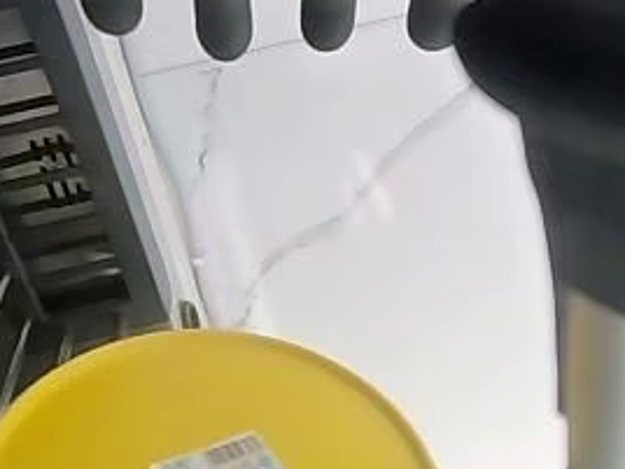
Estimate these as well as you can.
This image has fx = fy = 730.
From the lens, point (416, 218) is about 62 centimeters away.
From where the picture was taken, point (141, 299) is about 42 centimeters away.
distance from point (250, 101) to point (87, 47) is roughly 19 centimeters
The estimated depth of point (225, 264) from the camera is 61 centimeters.
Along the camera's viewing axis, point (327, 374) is 35 centimeters out.
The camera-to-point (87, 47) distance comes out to 36 centimeters.
